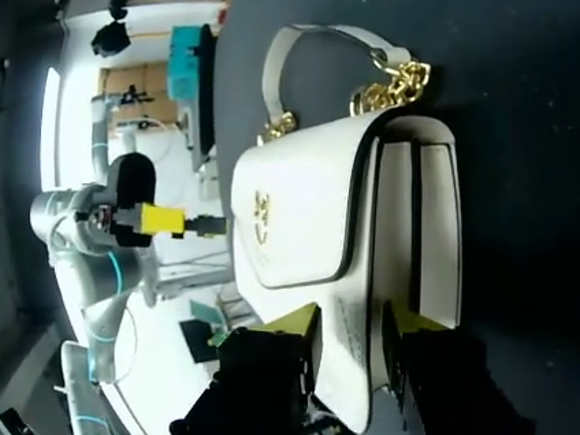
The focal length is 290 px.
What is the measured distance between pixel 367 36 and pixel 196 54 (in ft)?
4.718

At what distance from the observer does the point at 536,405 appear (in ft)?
0.228

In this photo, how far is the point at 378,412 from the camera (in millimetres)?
195

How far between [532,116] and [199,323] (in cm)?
343.6

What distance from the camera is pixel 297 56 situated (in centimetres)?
22.7

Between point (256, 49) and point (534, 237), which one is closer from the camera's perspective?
point (534, 237)

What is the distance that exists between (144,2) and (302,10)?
11.437 ft

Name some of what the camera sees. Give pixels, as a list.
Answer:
- bag (309, 196)

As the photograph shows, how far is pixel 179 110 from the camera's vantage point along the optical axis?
6.172ft

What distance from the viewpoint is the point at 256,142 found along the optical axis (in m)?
0.374

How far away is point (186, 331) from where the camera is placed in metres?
2.996

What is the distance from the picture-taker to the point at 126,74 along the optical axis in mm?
2699

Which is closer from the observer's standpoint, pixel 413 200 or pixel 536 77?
pixel 536 77

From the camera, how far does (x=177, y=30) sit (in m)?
1.220

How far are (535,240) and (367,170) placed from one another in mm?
66

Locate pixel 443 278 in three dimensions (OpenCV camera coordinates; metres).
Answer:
(0.061, 0.026, 0.105)

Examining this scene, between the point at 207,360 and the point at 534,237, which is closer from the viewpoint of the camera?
the point at 534,237

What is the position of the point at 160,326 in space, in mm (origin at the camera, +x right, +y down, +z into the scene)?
(-1530, 1236, 2948)
